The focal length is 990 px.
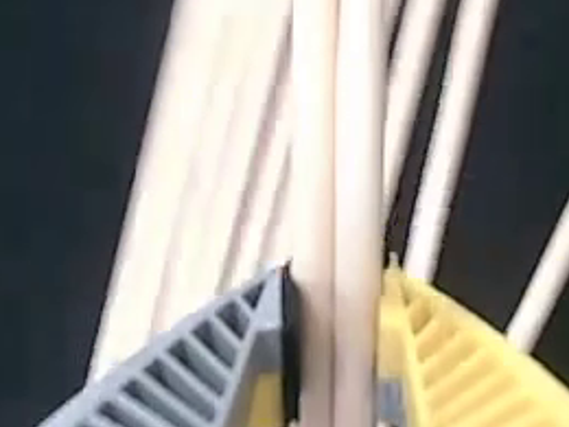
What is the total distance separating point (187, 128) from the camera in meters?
0.22

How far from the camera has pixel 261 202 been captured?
22.1 centimetres

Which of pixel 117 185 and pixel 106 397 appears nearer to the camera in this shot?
pixel 106 397

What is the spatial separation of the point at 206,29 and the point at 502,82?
6.7cm

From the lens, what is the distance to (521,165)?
0.21 m

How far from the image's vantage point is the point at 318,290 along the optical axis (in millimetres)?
134

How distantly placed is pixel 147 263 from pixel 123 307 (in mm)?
11

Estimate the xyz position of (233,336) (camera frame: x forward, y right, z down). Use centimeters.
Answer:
(11.9, -0.6, 1.4)

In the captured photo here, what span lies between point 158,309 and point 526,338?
0.268ft

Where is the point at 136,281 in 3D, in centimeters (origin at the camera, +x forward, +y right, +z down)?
(22.9, -3.3, 1.5)

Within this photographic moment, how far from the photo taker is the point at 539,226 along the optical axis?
20.8 cm

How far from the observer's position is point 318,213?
0.433 ft

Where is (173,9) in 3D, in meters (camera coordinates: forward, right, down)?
(0.223, -0.025, -0.046)

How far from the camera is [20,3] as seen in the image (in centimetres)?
23.1

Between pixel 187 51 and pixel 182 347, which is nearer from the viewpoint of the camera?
pixel 182 347

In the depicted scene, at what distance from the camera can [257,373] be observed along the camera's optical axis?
11.8 centimetres

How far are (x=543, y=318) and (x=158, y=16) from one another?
0.11 m

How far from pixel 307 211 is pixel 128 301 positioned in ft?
0.35

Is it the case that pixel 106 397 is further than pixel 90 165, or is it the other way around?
pixel 90 165

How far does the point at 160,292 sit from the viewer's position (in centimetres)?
22.8
